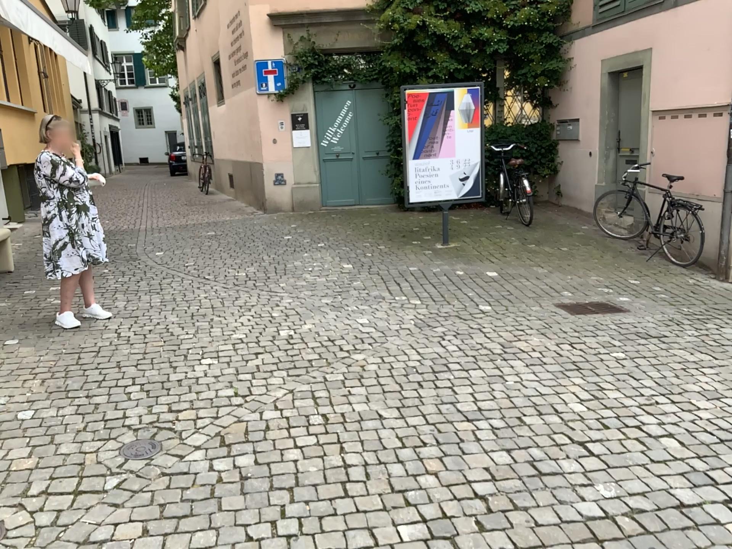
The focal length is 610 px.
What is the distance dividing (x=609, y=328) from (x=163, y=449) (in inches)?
134

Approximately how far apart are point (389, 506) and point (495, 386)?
139cm

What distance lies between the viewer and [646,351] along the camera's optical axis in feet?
13.9

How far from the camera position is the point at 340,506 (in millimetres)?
2438

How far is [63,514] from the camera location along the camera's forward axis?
94.0 inches

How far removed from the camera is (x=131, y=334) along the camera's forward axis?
4.54 metres

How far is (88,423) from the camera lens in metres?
3.15

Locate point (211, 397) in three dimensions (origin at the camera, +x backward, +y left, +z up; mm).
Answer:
(-3482, 844, -699)

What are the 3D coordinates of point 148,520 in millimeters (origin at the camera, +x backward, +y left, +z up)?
(-2352, 812, -945)

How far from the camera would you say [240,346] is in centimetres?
433

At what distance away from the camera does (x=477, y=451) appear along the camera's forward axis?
286cm

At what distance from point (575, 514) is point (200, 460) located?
1626 millimetres

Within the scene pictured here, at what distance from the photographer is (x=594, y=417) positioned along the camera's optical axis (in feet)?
10.5

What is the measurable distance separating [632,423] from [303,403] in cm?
174

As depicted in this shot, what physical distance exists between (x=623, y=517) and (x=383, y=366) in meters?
1.83

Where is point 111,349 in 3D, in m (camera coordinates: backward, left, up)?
(-4.23, 1.72, -0.51)

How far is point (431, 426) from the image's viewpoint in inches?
123
